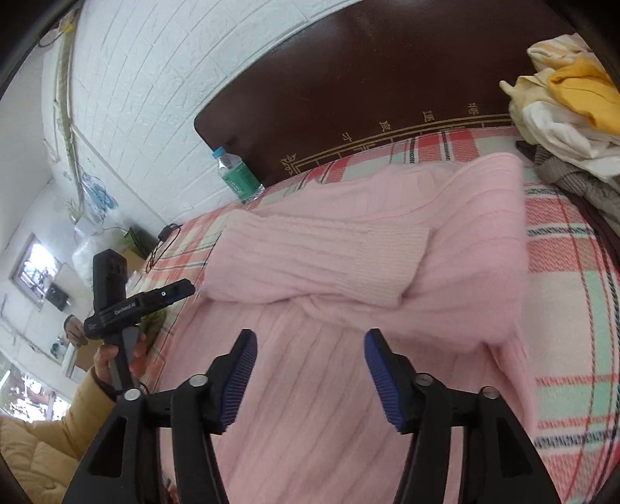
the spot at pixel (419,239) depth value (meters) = 0.177
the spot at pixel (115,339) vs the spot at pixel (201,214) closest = spot at pixel (115,339)
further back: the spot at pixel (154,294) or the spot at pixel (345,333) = spot at pixel (154,294)
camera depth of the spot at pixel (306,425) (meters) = 0.159
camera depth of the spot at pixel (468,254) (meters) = 0.128
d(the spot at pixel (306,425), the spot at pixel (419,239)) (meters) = 0.173
